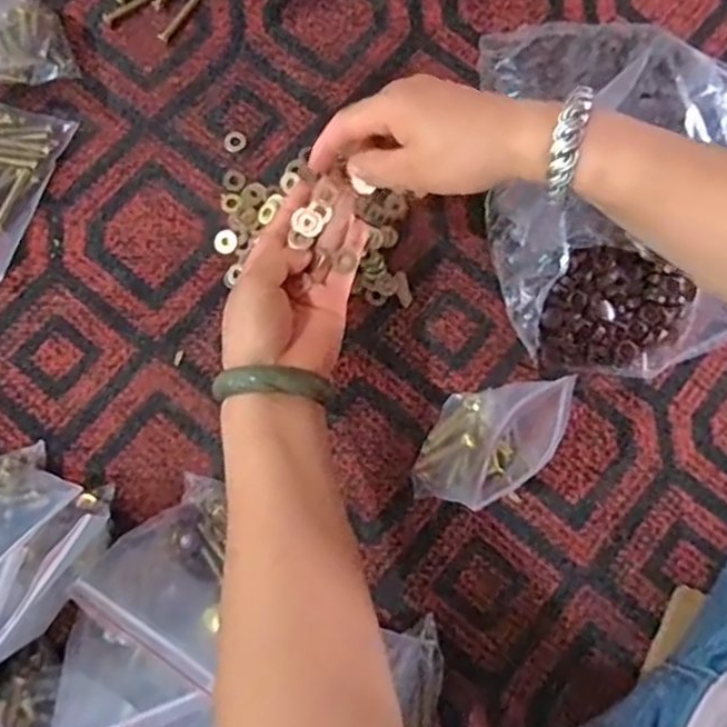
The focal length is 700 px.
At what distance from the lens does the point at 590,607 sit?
520 mm

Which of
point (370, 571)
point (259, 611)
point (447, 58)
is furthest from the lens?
point (447, 58)

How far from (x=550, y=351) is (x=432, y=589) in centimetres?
19.1

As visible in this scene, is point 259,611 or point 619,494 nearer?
point 259,611

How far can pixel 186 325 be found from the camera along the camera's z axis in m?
0.522

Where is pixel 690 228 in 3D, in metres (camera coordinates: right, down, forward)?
(0.157, -0.066, 0.339)

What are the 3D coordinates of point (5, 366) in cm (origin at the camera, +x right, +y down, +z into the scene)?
(-26.5, 0.2, 50.7)

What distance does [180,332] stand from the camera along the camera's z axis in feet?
1.711

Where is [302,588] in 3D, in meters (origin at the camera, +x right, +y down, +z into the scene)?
(-0.028, 0.101, 0.330)

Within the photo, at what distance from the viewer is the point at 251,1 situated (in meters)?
0.550

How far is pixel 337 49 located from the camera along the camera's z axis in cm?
55.3

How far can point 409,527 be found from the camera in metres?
0.517

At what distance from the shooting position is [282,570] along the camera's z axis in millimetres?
332

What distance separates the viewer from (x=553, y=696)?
0.510 metres

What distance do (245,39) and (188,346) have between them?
0.839ft

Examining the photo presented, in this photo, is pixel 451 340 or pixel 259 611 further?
pixel 451 340

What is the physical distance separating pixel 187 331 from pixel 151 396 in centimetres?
5.4

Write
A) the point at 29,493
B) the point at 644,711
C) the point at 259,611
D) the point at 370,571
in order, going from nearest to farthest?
the point at 259,611, the point at 644,711, the point at 29,493, the point at 370,571

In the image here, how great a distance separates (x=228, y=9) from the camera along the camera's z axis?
0.549 meters

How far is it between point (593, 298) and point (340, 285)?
0.682 feet

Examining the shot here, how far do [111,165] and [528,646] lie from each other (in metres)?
0.469

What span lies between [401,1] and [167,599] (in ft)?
1.613

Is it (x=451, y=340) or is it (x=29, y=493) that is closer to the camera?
(x=29, y=493)
